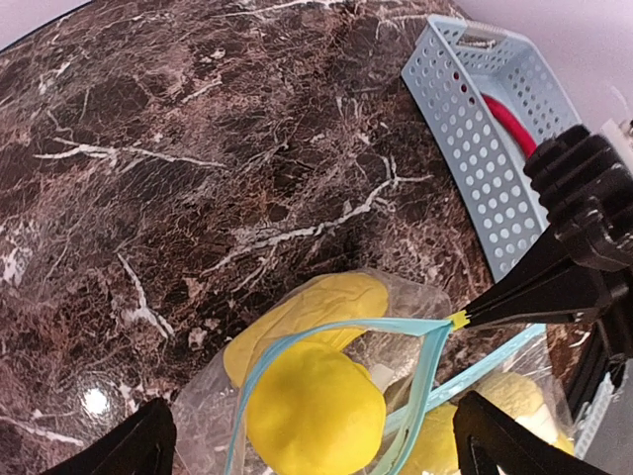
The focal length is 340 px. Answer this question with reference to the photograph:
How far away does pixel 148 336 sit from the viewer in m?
0.212

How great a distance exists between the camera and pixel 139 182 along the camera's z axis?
0.237 metres

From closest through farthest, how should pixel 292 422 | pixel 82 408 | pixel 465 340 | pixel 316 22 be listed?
1. pixel 292 422
2. pixel 82 408
3. pixel 465 340
4. pixel 316 22

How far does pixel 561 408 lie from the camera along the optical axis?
0.698 ft

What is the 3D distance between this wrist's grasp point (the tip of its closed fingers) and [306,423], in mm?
39

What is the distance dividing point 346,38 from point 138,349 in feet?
1.219

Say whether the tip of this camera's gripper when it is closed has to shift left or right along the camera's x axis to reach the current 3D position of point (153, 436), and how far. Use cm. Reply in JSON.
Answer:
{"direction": "left", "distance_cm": 4.7}

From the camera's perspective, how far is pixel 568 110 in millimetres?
322

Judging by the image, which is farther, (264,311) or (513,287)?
(264,311)

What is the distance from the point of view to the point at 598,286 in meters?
0.103

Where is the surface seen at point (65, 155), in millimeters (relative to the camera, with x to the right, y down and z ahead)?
(-199, -68, 224)

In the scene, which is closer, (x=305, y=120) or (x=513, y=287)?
(x=513, y=287)

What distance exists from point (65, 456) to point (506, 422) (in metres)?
0.272

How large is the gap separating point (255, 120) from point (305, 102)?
52 millimetres

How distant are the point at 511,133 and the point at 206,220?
37.2cm

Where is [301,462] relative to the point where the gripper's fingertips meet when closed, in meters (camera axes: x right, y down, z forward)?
(-0.005, 0.040, 0.030)

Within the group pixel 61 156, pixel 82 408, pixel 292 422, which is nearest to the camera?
pixel 292 422

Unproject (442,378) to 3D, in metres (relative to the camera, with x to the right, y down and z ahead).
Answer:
(0.117, 0.121, 0.262)

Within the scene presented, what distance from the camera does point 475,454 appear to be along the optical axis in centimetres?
7.7

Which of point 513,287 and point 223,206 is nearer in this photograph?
point 513,287

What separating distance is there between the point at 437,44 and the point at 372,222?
0.611 feet

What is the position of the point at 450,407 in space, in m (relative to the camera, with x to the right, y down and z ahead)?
(0.109, 0.129, 0.222)

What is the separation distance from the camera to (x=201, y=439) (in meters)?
0.201

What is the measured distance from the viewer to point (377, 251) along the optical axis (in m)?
0.276

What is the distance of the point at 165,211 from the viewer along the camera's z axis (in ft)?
0.781

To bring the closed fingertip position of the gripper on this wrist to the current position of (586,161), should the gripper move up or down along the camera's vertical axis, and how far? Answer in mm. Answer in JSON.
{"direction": "up", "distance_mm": 72}

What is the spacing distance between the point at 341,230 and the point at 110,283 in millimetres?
183
